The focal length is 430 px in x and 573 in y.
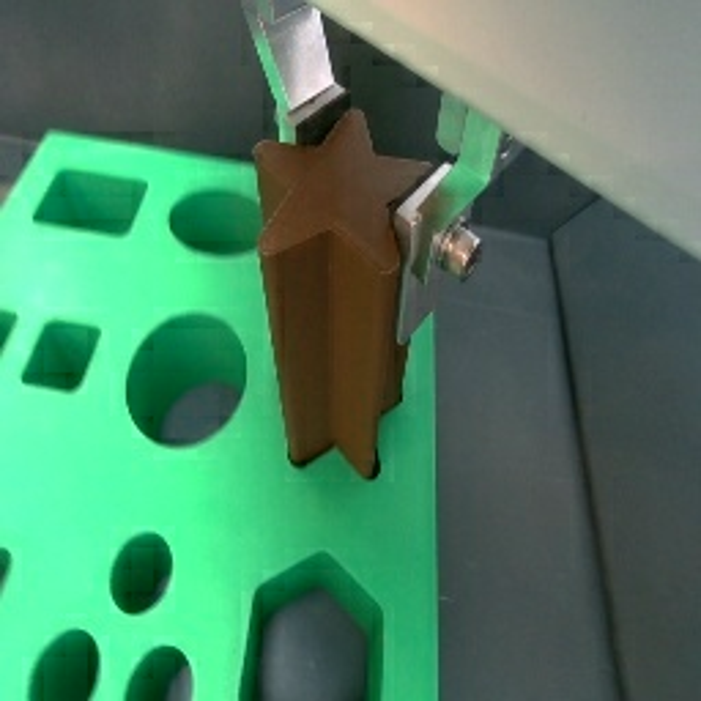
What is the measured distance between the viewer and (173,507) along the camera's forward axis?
16.7 centimetres

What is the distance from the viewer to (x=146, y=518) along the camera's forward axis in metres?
0.16

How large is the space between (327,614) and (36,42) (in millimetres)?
327

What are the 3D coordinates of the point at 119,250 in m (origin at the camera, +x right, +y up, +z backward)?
(-0.114, 0.038, -0.216)

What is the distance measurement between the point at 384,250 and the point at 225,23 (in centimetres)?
22.4

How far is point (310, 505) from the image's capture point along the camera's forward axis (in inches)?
6.70

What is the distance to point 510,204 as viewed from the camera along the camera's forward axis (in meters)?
0.31

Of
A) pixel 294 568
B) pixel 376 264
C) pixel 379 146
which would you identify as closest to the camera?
pixel 376 264

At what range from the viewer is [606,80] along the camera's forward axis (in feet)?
0.20

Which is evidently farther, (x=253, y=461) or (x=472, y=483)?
(x=472, y=483)

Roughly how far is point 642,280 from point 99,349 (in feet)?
0.97

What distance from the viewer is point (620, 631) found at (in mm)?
200

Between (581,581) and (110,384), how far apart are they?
23.7 centimetres

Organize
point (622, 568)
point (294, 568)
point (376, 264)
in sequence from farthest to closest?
point (622, 568) → point (294, 568) → point (376, 264)

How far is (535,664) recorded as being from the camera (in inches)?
7.80

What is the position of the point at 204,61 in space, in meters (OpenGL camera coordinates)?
(-0.092, 0.144, -0.281)

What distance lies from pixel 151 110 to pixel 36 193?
0.332 feet

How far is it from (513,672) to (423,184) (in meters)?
0.17

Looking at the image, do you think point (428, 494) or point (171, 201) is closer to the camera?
point (428, 494)

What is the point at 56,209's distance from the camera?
0.24 meters

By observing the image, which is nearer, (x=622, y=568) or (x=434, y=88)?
(x=622, y=568)

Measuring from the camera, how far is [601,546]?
21.9 cm

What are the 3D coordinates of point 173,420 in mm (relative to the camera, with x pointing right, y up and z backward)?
(-88, -27, -221)
